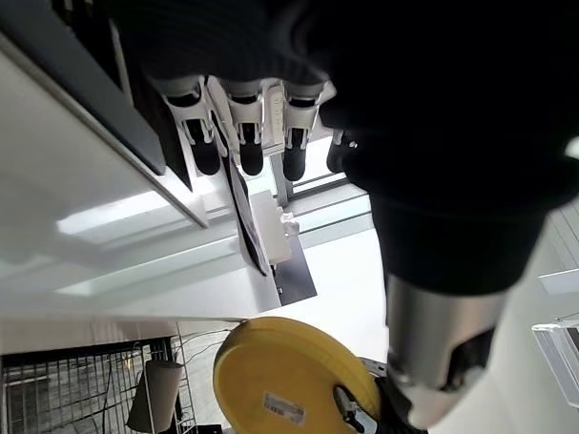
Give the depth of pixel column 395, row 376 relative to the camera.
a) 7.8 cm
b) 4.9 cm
a) 7.8 cm
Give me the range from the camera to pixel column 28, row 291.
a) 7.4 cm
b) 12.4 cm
a) 7.4 cm
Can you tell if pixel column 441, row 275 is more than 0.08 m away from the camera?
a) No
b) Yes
a) No
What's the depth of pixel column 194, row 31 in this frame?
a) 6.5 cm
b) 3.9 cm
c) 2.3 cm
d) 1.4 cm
a) 6.5 cm
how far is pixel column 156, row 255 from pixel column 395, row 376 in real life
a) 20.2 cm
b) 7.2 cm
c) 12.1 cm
c) 12.1 cm
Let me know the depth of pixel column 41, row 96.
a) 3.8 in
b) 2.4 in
a) 3.8 in
